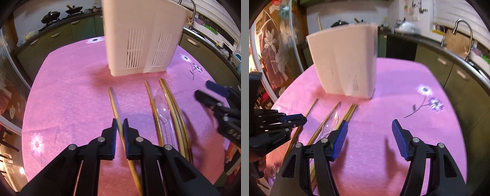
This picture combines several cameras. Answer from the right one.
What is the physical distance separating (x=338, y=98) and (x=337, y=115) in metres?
0.053

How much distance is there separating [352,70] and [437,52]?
2.323 ft

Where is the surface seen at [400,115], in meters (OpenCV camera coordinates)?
(0.064, 0.031, 0.179)

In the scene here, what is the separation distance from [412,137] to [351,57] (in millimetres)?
147

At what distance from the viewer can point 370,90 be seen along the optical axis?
0.642ft

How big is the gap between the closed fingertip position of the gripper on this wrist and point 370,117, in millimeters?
50

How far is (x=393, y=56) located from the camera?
1.115 meters

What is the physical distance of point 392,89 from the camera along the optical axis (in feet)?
0.780

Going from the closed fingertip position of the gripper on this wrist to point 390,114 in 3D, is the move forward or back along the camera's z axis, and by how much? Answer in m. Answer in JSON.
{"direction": "forward", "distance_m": 0.053}

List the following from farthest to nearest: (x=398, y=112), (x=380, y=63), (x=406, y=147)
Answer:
(x=380, y=63) > (x=398, y=112) > (x=406, y=147)

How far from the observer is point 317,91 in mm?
244

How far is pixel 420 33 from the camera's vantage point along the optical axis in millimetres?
1016

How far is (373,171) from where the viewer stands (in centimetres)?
10.7

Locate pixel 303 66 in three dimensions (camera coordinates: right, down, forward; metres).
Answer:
(-1.004, -0.505, 1.112)

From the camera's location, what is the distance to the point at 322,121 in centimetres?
17.1

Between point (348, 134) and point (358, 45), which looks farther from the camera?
point (348, 134)

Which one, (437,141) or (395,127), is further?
(437,141)

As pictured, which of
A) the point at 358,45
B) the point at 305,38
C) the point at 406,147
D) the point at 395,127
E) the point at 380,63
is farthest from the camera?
the point at 305,38

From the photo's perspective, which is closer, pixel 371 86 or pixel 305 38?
pixel 371 86

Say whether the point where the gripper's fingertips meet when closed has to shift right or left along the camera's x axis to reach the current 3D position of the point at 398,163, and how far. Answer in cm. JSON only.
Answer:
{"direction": "right", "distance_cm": 4.5}

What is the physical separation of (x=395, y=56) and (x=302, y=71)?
1.331 metres

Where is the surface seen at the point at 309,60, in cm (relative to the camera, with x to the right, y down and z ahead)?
(-95.6, -63.2, 118.7)

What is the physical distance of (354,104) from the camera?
0.204m

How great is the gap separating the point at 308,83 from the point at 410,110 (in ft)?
1.073

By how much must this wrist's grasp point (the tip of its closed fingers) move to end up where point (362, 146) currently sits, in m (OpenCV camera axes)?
(-0.010, 0.039, 0.009)

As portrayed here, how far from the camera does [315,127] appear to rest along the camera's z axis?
161 millimetres

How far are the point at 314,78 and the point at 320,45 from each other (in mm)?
199
